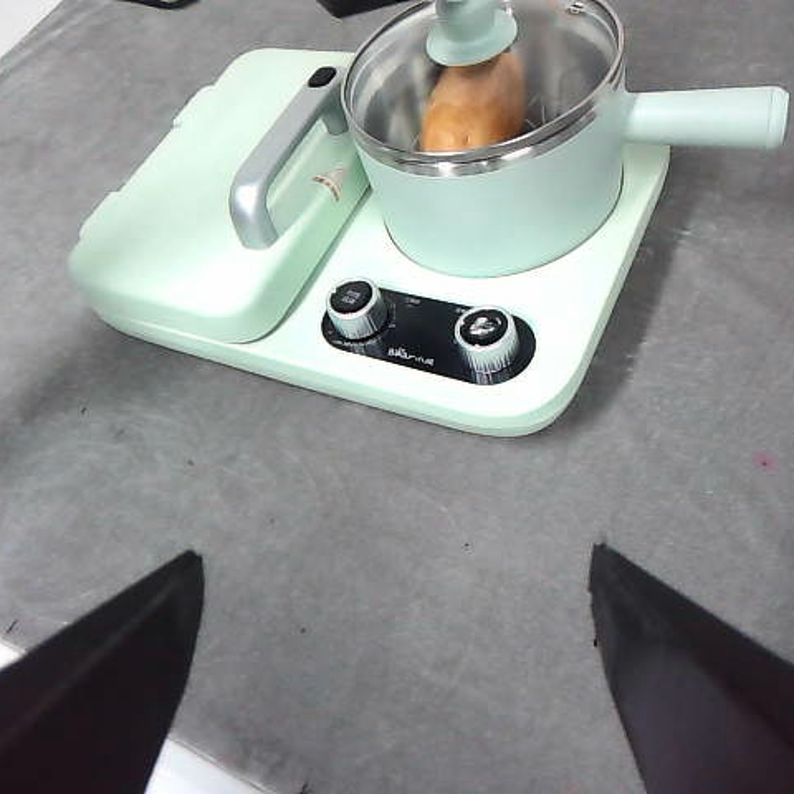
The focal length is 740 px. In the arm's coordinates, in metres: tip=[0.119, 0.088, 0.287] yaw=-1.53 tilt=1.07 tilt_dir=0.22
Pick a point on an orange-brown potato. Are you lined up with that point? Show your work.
Orange-brown potato: pixel (472, 101)
Spot straight below the gripper: below the image
Error right in the image ~ 0.006 m
Error up in the image ~ 0.329 m
Image right, in the arm's axes = (cos(yaw), sin(yaw)) = (cos(-1.53), sin(-1.53)) = (0.041, -0.999)
Image up, in the arm's axes = (-sin(yaw), cos(yaw)) = (0.999, 0.041)
Move = error right * image right + error up * image up = 0.006 * (0.041, -0.999) + 0.329 * (0.999, 0.041) = (0.329, 0.007) m
Target = tip + move = (0.119, 0.088) + (0.329, 0.007) = (0.448, 0.095) m
Distance to move = sqrt(0.329**2 + 0.007**2) = 0.329 m
Lined up (within 0.02 m)? 0.329 >= 0.02, so no
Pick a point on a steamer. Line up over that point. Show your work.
Steamer: pixel (515, 209)
Spot straight below the gripper: below the image
Error right in the image ~ 0.018 m
Error up in the image ~ 0.275 m
Image right, in the arm's axes = (cos(yaw), sin(yaw)) = (cos(-1.53), sin(-1.53)) = (0.041, -0.999)
Image up, in the arm's axes = (-sin(yaw), cos(yaw)) = (0.999, 0.041)
Move = error right * image right + error up * image up = 0.018 * (0.041, -0.999) + 0.275 * (0.999, 0.041) = (0.275, -0.007) m
Target = tip + move = (0.119, 0.088) + (0.275, -0.007) = (0.394, 0.081) m
Distance to move = sqrt(0.275**2 + (-0.007)**2) = 0.275 m
Lined up to begin with (within 0.02 m)? 0.275 >= 0.02, so no
